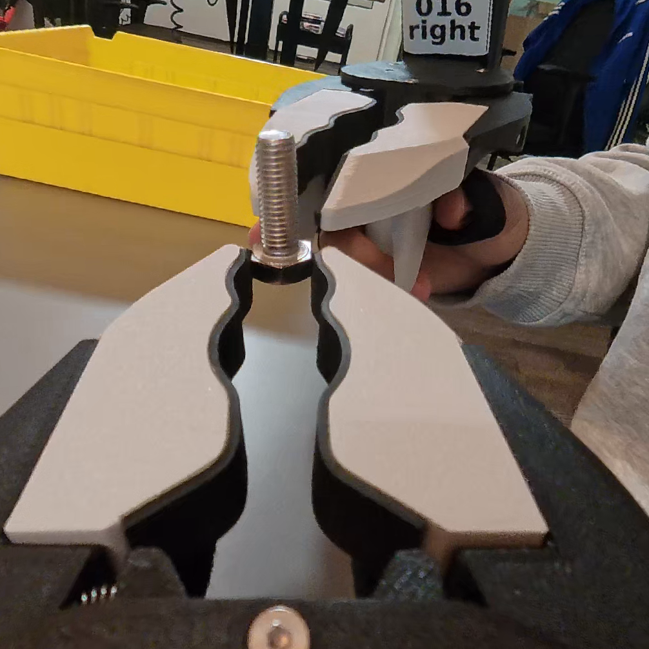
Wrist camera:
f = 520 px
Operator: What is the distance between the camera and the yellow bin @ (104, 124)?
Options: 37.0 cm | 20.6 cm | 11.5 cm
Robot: 37.0 cm
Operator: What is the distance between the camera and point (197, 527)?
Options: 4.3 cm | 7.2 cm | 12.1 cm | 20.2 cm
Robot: 7.2 cm
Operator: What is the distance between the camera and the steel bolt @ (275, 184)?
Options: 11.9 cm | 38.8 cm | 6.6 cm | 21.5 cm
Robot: 11.9 cm
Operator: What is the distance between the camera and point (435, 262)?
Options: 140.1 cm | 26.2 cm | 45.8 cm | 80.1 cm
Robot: 26.2 cm
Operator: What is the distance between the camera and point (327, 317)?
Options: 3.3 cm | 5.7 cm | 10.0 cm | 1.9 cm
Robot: 10.0 cm
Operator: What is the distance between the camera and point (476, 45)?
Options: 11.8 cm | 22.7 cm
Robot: 22.7 cm
